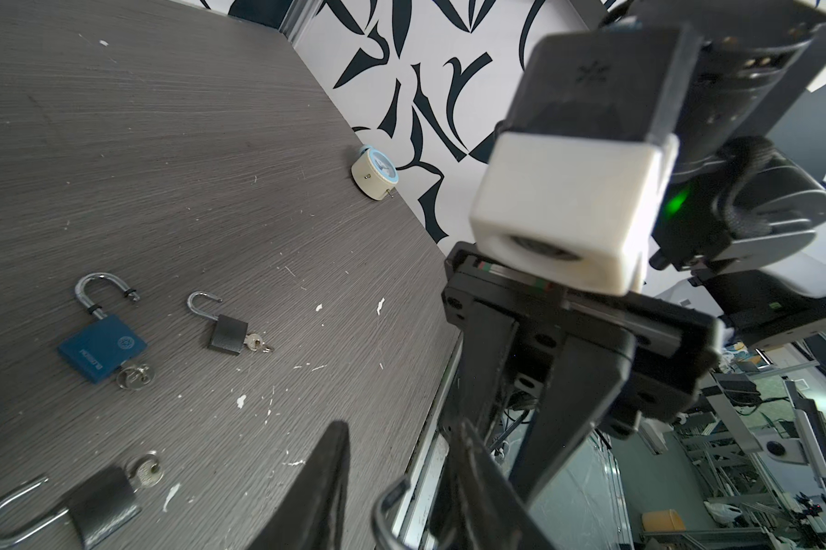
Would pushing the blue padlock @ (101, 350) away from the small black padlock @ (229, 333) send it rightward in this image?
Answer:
no
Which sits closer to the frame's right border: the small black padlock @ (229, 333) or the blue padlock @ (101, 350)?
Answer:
the small black padlock
